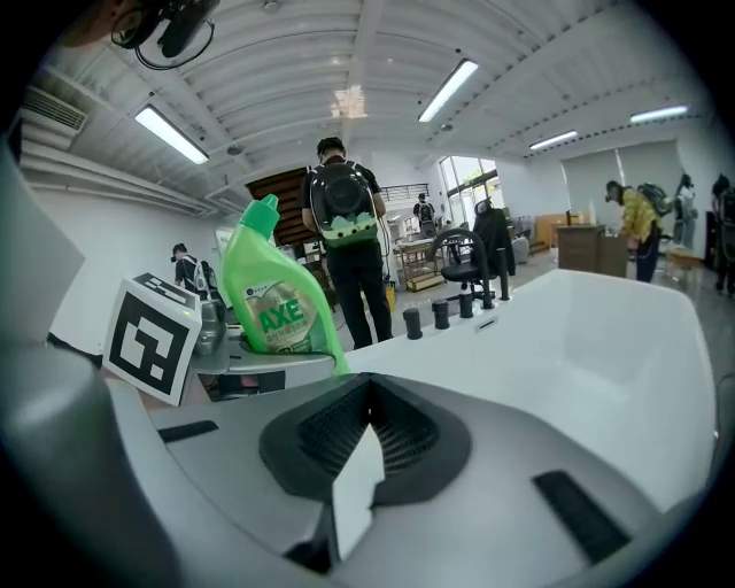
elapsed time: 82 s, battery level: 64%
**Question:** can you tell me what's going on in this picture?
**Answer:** a fisheye view from a gripper shows a green axe cleaner bottle and a cube with a black and white marker next to a white tub, with several people, some wearing backpacks, in a big white room behind.

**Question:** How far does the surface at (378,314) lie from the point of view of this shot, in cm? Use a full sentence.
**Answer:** The camera sees the surface at (378,314) at a depth of 121 cm.

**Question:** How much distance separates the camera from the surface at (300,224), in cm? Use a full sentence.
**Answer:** The camera is separated from the surface at (300,224) by 407 cm.

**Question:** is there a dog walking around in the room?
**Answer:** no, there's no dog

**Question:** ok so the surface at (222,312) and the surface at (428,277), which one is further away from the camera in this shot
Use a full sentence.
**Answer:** Of the surface at (222,312) and the surface at (428,277), the more remote from the camera is the surface at (428,277).

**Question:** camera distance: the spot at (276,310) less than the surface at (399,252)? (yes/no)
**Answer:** yes

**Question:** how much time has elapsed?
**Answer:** 82 seconds have elapsed.

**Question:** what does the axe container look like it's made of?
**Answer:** plastic

